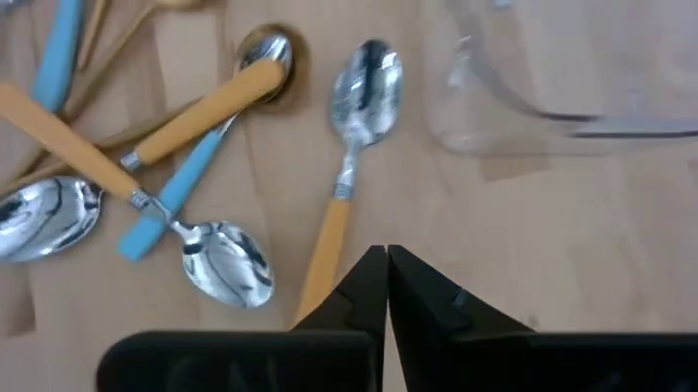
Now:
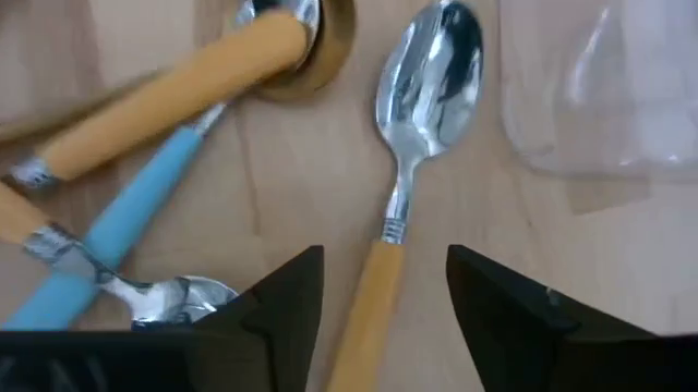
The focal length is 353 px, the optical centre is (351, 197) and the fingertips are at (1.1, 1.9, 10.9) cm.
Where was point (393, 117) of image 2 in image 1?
[341, 118]
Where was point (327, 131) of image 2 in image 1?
[301, 130]
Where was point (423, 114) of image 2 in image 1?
[361, 116]
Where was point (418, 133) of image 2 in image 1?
[359, 128]
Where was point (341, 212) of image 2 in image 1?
[310, 181]
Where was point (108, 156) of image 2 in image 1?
[171, 149]
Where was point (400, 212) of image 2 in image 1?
[348, 180]
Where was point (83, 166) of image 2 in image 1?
[157, 155]
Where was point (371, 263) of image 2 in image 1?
[329, 213]
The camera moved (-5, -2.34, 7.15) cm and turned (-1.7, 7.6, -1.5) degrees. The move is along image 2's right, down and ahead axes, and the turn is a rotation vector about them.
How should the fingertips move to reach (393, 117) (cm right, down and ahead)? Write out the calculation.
Same point in image 1: (341, 118)
Lens distortion: small
Without the rotation = (341, 118) rotated by (1.7, -7.6, 1.5) degrees = (296, 105)
Disparity in x = 296 − 393 = -97 px
Pixels from centre = 296 − 351 = -55 px
Depth = (focal length × move right − pixels from centre × move ahead) ÷ disparity = (353 × (-5) − (-55) × 7.15) ÷ (-97) = (-1765 − (-393.25)) ÷ (-97) = -1371.75 ÷ (-97) = 14.1 cm
Right of the camera = (x − centre x) × depth ÷ focal length = (393 − 351) × 14.1 ÷ 353 = 1.7 cm
Down from the camera = (y − centre y) × depth ÷ focal length = (117 − 197) × 14.1 ÷ 353 = -3.2 cm
From the fingertips = (right, down, depth) − fingertips = (1.7, -3.2, 14.1) − (1.1, 1.9, 10.9) = (0.6, -5.1, 3.2) cm
Between the fingers? no
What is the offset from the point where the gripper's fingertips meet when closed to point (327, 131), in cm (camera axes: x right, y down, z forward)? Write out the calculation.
Same point in image 1: (301, 130)
Lens distortion: small
Without the rotation = (301, 130) rotated by (1.7, -7.6, 1.5) degrees = (254, 115)
Disparity in x = 254 − 327 = -73 px
Pixels from centre = 254 − 351 = -97 px
Depth = (focal length × move right − pixels from centre × move ahead) ÷ disparity = (353 × (-5) − (-97) × 7.15) ÷ (-73) = (-1765 − (-693.55)) ÷ (-73) = -1071.45 ÷ (-73) = 14.7 cm
Right of the camera = (x − centre x) × depth ÷ focal length = (327 − 351) × 14.7 ÷ 353 = -1.0 cm
Down from the camera = (y − centre y) × depth ÷ focal length = (131 − 197) × 14.7 ÷ 353 = -2.7 cm
From the fingertips = (right, down, depth) − fingertips = (-1.0, -2.7, 14.7) − (1.1, 1.9, 10.9) = (-2.1, -4.6, 3.8) cm
Between the fingers? no
